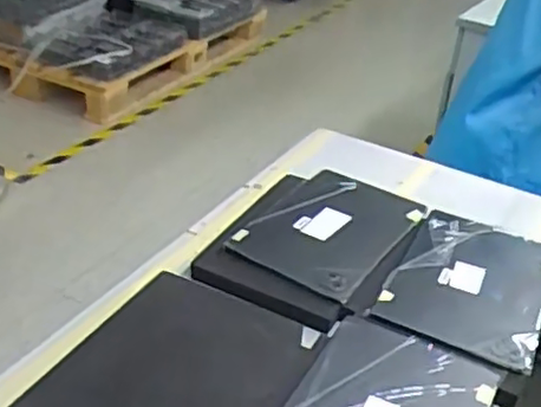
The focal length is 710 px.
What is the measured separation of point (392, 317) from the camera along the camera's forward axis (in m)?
0.76

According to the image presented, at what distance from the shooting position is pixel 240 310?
0.78 m

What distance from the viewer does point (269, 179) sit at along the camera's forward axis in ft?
3.24

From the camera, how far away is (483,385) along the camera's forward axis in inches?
26.93

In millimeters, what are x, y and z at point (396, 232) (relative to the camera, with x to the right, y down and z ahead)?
(159, 36, 896)

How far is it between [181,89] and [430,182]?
158.0 cm

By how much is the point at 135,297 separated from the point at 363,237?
290mm

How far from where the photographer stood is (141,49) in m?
2.33

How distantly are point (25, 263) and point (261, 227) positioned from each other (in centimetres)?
98.1

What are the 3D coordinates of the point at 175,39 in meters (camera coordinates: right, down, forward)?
(-0.311, -0.536, 2.298)

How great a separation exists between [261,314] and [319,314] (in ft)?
0.21

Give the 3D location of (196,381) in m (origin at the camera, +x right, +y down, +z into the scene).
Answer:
(-0.073, 0.175, 0.697)

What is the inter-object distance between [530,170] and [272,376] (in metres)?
0.75

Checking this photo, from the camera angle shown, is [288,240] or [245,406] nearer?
[245,406]

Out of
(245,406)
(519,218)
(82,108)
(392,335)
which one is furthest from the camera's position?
(82,108)

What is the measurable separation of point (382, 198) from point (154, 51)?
1553mm

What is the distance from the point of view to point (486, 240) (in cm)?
88.9

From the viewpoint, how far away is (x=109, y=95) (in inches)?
85.95

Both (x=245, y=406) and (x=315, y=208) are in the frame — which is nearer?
(x=245, y=406)

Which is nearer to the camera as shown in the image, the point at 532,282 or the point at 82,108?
the point at 532,282

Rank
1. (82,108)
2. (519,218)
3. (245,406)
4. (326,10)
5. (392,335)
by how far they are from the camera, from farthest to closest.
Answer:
(326,10) → (82,108) → (519,218) → (392,335) → (245,406)

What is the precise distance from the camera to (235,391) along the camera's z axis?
679mm

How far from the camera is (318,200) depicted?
3.053 feet
